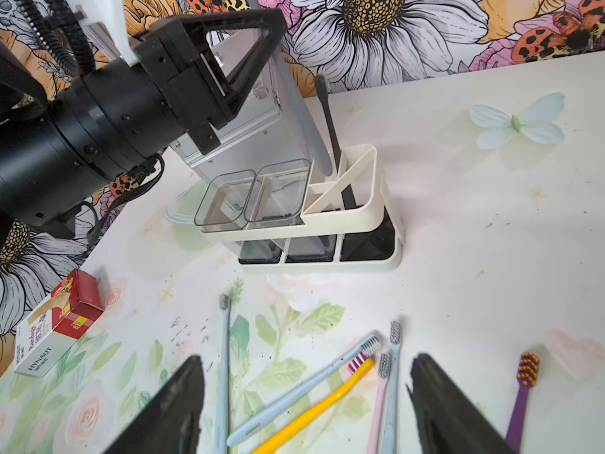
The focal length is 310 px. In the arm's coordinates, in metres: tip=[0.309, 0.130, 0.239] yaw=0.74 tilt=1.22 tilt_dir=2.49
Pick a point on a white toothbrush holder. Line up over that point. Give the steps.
White toothbrush holder: at (375, 209)
Going straight down, the gripper lands at: (433, 440)
Gap right in the image ~ 0.002 m
Gap up in the image ~ 0.151 m
Image right, in the arm's axes = (cos(yaw), sin(yaw)) = (cos(0.74), sin(0.74)) = (0.738, 0.674)
Image up, in the arm's axes = (-sin(yaw), cos(yaw)) = (-0.674, 0.738)
Move = gap right * image right + gap up * image up = 0.002 * (0.738, 0.674) + 0.151 * (-0.674, 0.738) = (-0.100, 0.113) m
Goal = tip + move = (0.309, 0.130) + (-0.100, 0.113) = (0.209, 0.243) m
Length of the move = sqrt((-0.100)**2 + 0.113**2) = 0.151 m
Lined up to begin with (within 0.02 m)? 0.151 >= 0.02, so no
